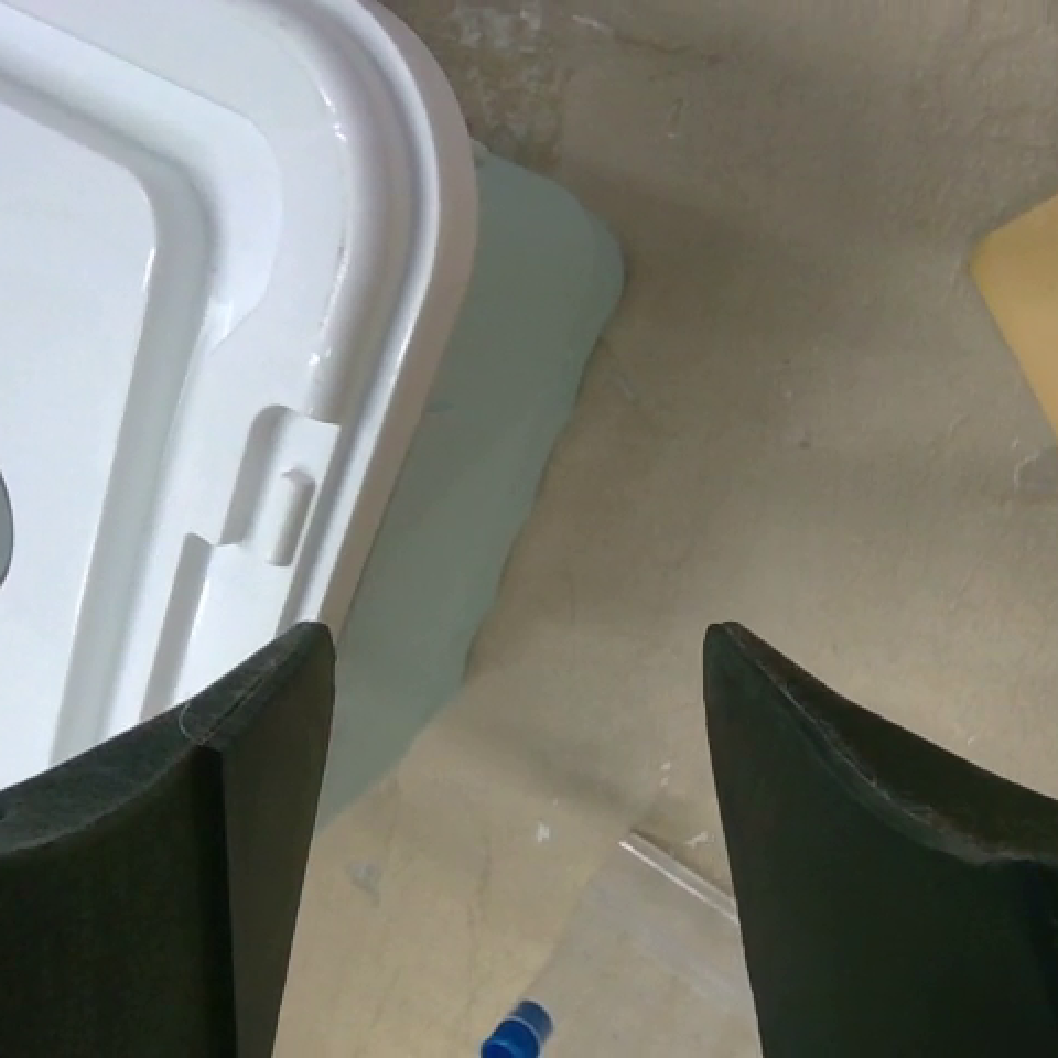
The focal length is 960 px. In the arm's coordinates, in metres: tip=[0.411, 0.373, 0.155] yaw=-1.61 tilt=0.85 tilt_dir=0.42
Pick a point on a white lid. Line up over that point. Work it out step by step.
White lid: pixel (98, 214)
Where the gripper would land: (743, 529)
Offset right in the image ≈ -0.055 m
Offset up in the image ≈ 0.065 m
Image right, in the arm's axes = (cos(yaw), sin(yaw)) = (cos(-1.61), sin(-1.61)) = (-0.039, -0.999)
Image up, in the arm's axes = (-sin(yaw), cos(yaw)) = (0.999, -0.039)
Move = offset right × image right + offset up × image up = -0.055 × (-0.039, -0.999) + 0.065 × (0.999, -0.039) = (0.067, 0.052) m
Target = tip + move = (0.411, 0.373) + (0.067, 0.052) = (0.478, 0.425) m
Length of the move = √(0.067² + 0.052²) = 0.085 m
Lined up to begin with (within 0.02 m)? 0.085 ≥ 0.02, so no
